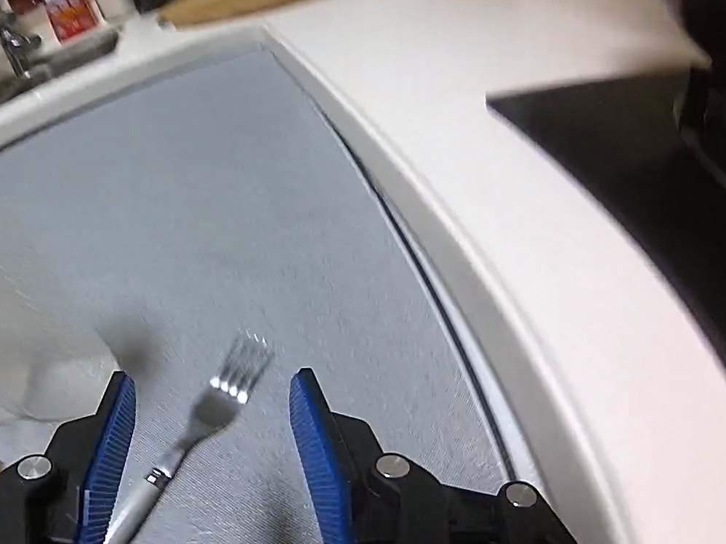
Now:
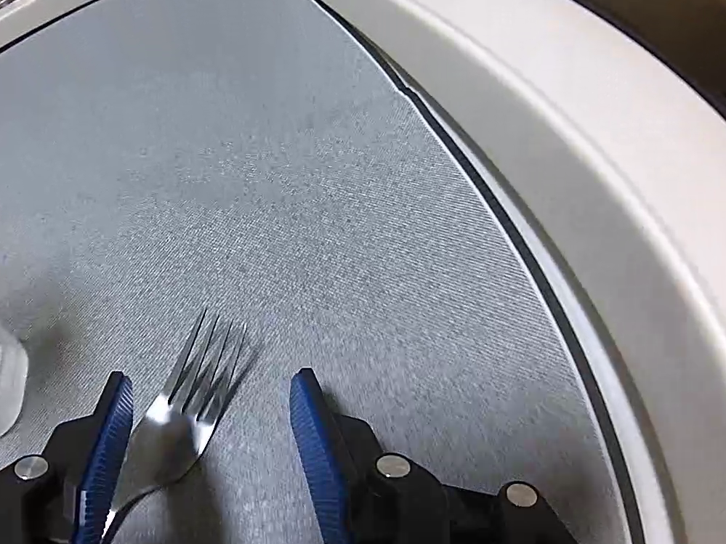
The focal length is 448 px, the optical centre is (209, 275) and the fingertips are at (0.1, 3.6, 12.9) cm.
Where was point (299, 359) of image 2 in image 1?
[300, 366]
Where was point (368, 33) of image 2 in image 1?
[354, 146]
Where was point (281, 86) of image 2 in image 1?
[290, 184]
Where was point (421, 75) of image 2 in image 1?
[385, 186]
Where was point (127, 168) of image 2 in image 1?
[176, 237]
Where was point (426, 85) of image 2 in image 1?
[389, 193]
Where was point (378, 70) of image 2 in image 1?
[360, 176]
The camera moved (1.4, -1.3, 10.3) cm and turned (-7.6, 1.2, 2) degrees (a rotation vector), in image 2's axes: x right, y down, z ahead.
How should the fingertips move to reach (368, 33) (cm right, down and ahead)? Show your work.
Match in image 1: (354, 146)
Lens distortion: too large to triangulate
Depth by eye ≈ 21.4 cm
Right of the camera ≈ 9.0 cm
Down from the camera ≈ -13.7 cm
Offset = (right, down, depth) − fingertips = (9.0, -13.7, 21.4) − (0.1, 3.6, 12.9) = (8.9, -17.3, 8.5) cm
Between the fingers? no
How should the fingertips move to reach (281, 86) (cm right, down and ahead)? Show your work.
Match in image 1: (290, 184)
Lens distortion: too large to triangulate
Depth by eye ≈ 22.8 cm
Right of the camera ≈ 3.9 cm
Down from the camera ≈ -10.4 cm
Offset = (right, down, depth) − fingertips = (3.9, -10.4, 22.8) − (0.1, 3.6, 12.9) = (3.8, -14.0, 9.9) cm
Between the fingers? no
